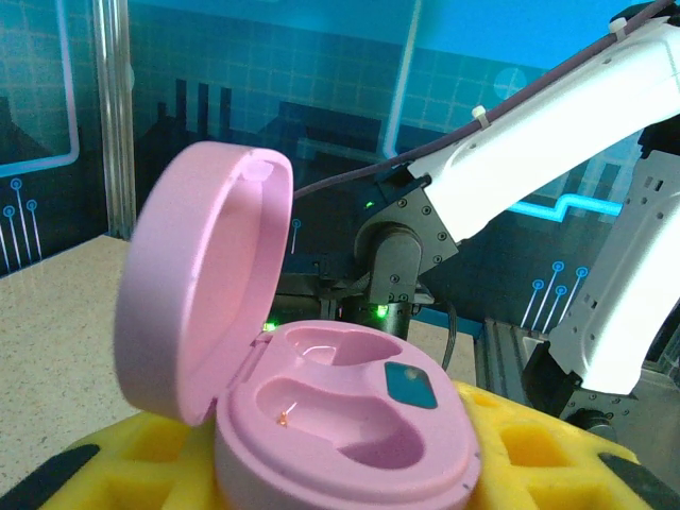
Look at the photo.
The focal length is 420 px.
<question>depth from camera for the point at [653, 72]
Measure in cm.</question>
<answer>The camera is 24.8 centimeters from the point at [653, 72].</answer>
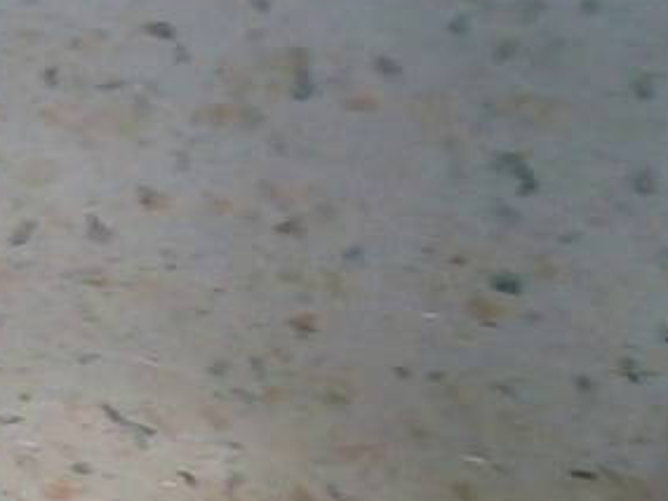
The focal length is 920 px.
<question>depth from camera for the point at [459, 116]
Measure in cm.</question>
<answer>The camera is 8.7 centimeters from the point at [459, 116].</answer>
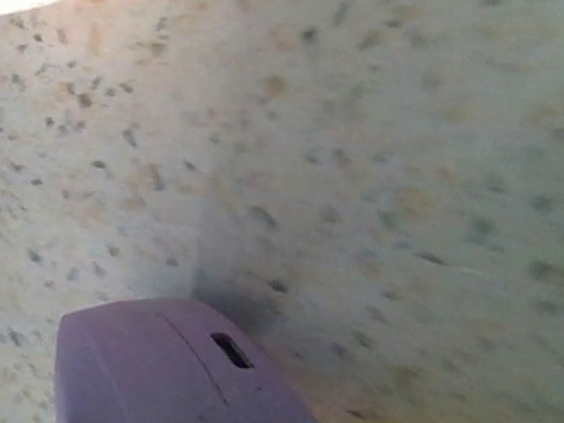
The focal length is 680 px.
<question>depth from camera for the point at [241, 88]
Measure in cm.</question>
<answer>The camera is 9.7 centimeters from the point at [241, 88].</answer>
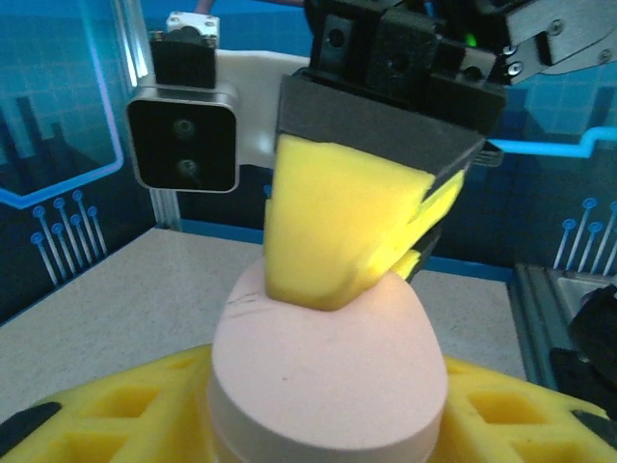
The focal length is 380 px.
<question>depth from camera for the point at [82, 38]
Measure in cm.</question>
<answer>The camera is 62.5 centimeters from the point at [82, 38].</answer>
